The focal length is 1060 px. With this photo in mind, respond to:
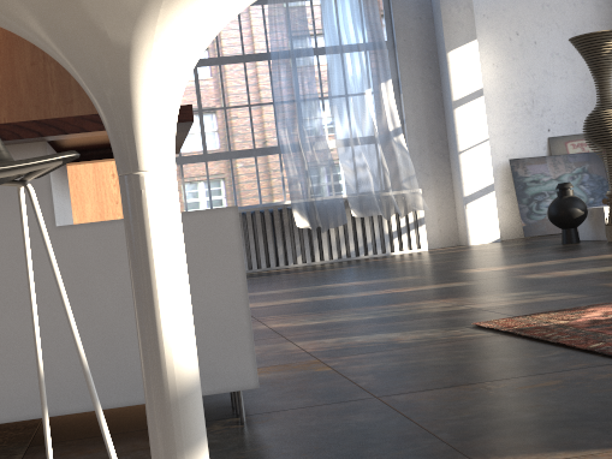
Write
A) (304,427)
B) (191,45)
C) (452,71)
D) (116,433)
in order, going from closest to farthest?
(191,45) < (304,427) < (116,433) < (452,71)

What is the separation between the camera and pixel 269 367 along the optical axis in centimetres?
446

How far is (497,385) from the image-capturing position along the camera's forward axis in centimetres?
340

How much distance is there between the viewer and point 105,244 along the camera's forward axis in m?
3.12

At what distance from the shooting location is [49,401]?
3090 millimetres

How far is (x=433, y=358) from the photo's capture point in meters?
4.16

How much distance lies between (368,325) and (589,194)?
1023cm

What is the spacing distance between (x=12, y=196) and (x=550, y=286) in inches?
174

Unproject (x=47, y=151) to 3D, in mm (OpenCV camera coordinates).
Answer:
(-758, -227, 3098)

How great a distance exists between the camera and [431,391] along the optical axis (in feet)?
11.2

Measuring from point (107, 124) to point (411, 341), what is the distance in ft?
12.9

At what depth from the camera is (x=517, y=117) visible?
15.3 m

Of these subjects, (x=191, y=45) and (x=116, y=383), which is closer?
(x=191, y=45)

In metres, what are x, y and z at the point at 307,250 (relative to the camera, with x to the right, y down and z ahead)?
(0.01, 0.29, 14.42)

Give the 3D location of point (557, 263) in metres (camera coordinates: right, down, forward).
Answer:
(2.08, 0.28, 8.86)

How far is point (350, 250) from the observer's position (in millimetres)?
14516

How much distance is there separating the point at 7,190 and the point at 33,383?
569 mm

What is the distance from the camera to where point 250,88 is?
14649mm

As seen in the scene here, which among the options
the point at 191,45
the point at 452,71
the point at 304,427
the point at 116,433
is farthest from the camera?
the point at 452,71

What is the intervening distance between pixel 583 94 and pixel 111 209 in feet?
37.8

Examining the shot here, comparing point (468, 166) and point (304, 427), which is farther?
point (468, 166)

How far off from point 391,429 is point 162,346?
2.04 m

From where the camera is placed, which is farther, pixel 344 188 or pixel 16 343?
pixel 344 188
